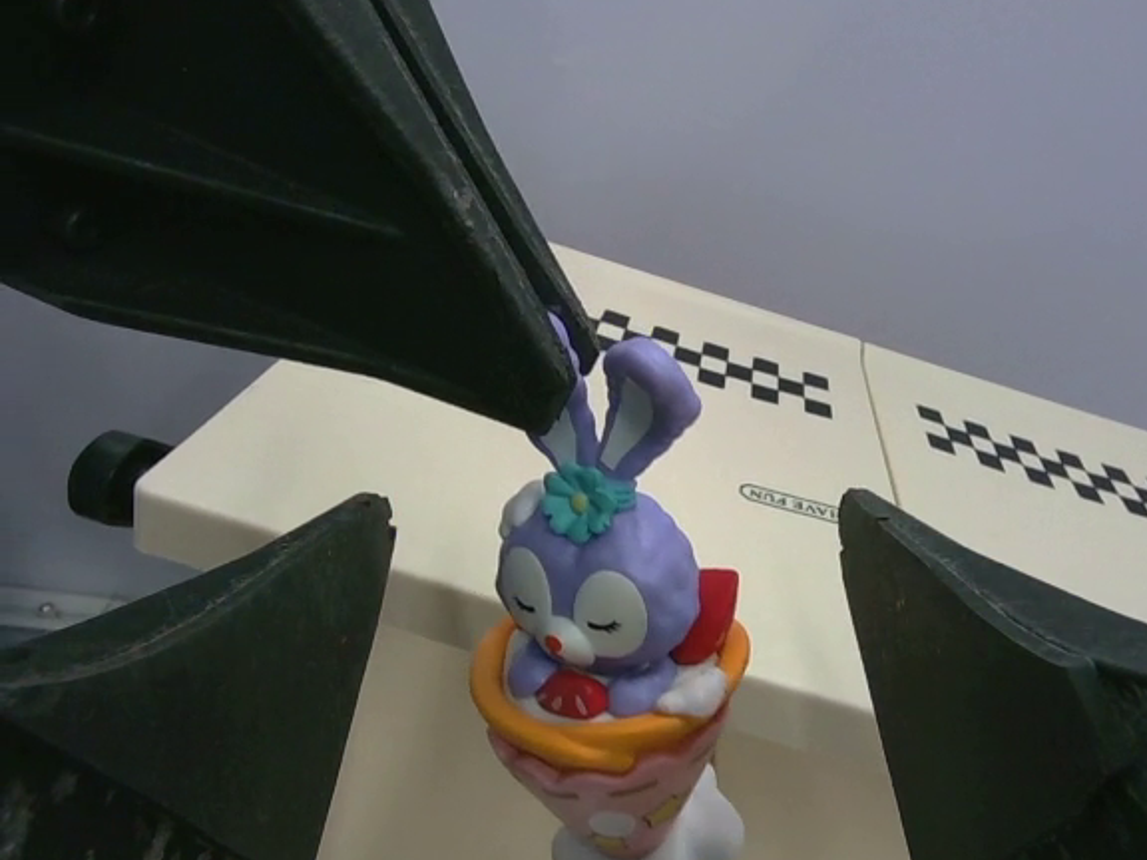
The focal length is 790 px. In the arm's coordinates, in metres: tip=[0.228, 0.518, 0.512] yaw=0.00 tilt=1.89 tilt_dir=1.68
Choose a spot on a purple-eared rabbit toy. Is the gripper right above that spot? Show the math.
Purple-eared rabbit toy: at (600, 584)
Going straight down, the gripper lands at: (529, 726)
Offset right in the picture ≈ -0.002 m
Offset up in the picture ≈ -0.025 m (measured parallel to the ground, though from here the point appears above the landing spot)
Picture right, in the arm's axes = (cos(yaw), sin(yaw)) = (cos(0.00), sin(0.00)) = (1.000, 0.000)
Picture up, in the arm's axes = (-sin(yaw), cos(yaw)) = (0.000, 1.000)
Move = offset right × picture right + offset up × picture up = -0.002 × (1.000, 0.000) + (-0.025) × (0.000, 1.000) = (-0.002, -0.025) m
Target = tip + move = (0.228, 0.518) + (-0.002, -0.025) = (0.226, 0.493) m
Length of the move = √((-0.002)² + (-0.025)²) = 0.025 m
Lined up (within 0.02 m)? 0.025 ≥ 0.02, so no
